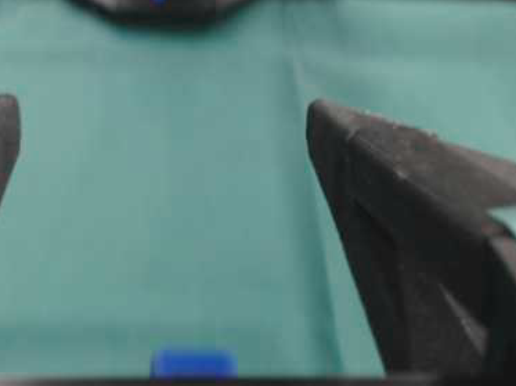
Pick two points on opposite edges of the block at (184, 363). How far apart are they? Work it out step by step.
Physical size ≈ 3.9 cm
Opposite edges: (151, 363), (235, 363)
Size in pixels = 235 − 151 = 84 px
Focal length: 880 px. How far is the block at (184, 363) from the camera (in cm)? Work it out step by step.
Depth = focal length × physical size / size in pixels = 880 × 3.9 / 84 = 40.9 cm
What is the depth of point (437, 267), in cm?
11.1
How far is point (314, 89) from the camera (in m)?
0.650
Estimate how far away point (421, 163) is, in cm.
11.9
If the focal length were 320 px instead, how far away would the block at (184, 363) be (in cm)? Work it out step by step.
Depth = focal length × physical size / size in pixels = 320 × 3.9 / 84 = 14.9 cm
